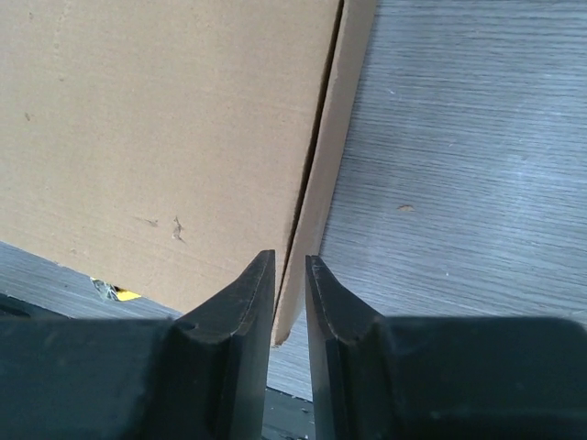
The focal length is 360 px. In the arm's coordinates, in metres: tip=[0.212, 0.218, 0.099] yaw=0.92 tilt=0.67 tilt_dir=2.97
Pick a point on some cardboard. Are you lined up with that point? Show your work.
Cardboard: pixel (174, 130)
Where the gripper would land if lowered straight down: (310, 239)
Error right in the picture ≈ -0.065 m
Error up in the picture ≈ 0.051 m
Picture right, in the arm's axes = (cos(yaw), sin(yaw)) = (cos(0.92), sin(0.92)) = (0.606, 0.796)
Picture up, in the arm's axes = (-sin(yaw), cos(yaw)) = (-0.796, 0.606)
Move = error right × picture right + error up × picture up = -0.065 × (0.606, 0.796) + 0.051 × (-0.796, 0.606) = (-0.080, -0.021) m
Goal = tip + move = (0.212, 0.218) + (-0.080, -0.021) = (0.132, 0.197) m
Length of the move = √((-0.080)² + (-0.021)²) = 0.083 m
Lined up (within 0.02 m)? 0.083 ≥ 0.02, so no
